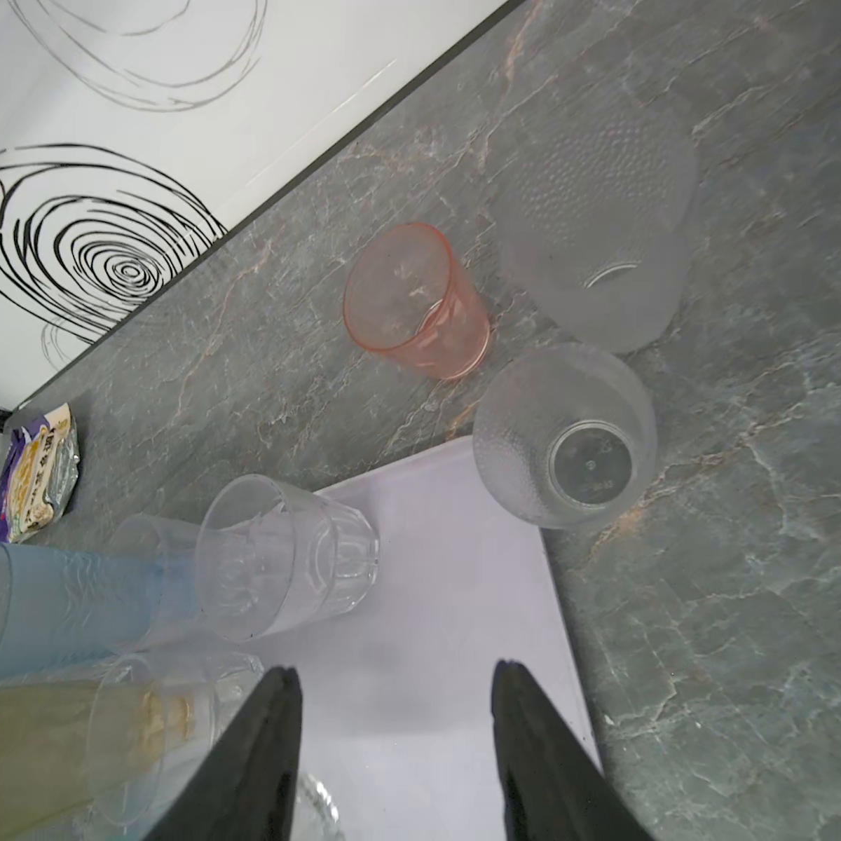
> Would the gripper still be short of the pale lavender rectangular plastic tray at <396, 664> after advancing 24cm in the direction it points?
No.
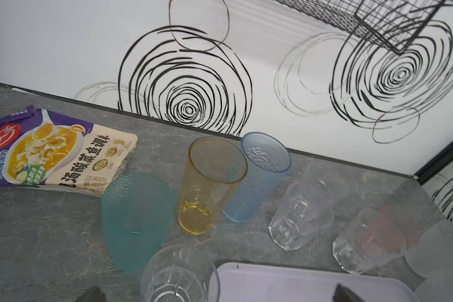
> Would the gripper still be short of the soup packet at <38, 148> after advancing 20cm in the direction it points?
Yes.
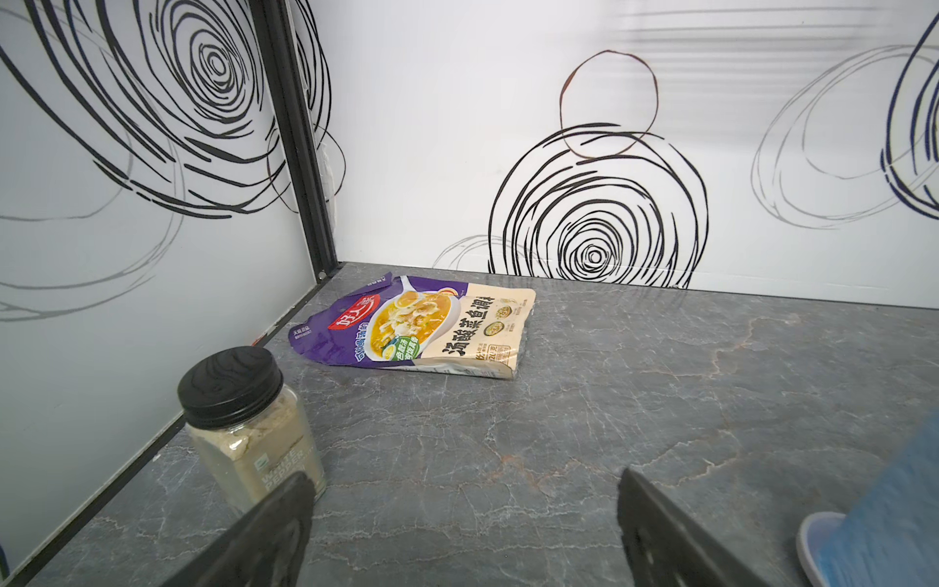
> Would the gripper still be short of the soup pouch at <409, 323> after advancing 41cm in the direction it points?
No.
